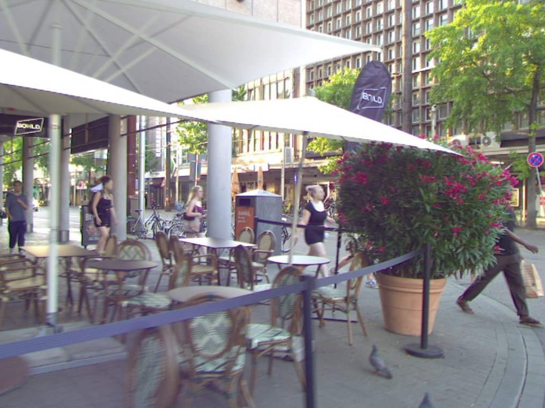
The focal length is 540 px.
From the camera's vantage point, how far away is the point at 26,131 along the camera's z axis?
1277cm

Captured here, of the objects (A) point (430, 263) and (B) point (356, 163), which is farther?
(B) point (356, 163)

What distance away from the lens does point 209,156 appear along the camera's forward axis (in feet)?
28.9

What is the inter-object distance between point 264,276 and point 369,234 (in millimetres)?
3727

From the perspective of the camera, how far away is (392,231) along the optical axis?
5.44 m

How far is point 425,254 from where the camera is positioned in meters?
5.46

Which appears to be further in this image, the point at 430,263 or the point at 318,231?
the point at 318,231

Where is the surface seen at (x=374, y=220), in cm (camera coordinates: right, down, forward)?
(103, 16, 561)

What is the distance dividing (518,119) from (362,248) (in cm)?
2613

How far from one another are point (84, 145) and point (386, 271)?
10.5m

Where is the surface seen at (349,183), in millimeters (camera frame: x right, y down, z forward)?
(784, -212, 5717)

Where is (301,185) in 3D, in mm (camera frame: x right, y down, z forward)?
(245, -163, 4876)

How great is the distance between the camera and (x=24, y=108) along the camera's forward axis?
15.1 meters

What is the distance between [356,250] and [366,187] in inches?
26.7

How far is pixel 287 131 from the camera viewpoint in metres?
47.5

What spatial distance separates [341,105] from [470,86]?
68.2 ft

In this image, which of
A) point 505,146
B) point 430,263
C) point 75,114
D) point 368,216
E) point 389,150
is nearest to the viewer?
point 430,263

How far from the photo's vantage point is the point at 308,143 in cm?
476

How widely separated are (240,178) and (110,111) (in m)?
36.2

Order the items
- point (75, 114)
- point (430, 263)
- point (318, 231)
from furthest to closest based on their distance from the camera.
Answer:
point (75, 114) > point (318, 231) > point (430, 263)

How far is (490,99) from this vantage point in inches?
923

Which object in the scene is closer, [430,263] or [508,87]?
[430,263]

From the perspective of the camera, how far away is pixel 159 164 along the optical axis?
61.0m
